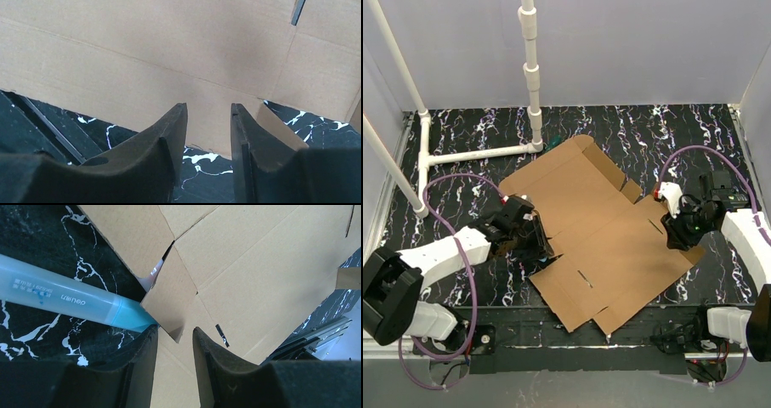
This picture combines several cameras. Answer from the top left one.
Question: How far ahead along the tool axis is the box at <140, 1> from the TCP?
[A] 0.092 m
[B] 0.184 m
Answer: A

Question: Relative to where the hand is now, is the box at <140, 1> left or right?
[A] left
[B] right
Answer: A

